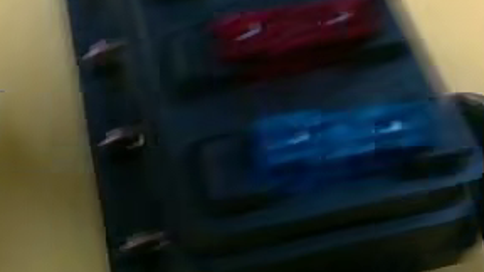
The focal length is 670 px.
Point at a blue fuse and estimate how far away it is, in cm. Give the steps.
Pixel: (306, 150)
Opposite edges: (254, 157), (436, 134)
Size in pixels = √((436 - 254)² + (157 - 134)²) = 183 px
True size ≈ 2.2 cm
Depth = focal length × true size / size in pixels = 670 × 2.2 / 183 = 8.1 cm
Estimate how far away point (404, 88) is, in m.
0.084
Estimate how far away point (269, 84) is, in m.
0.087
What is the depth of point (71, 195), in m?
0.105
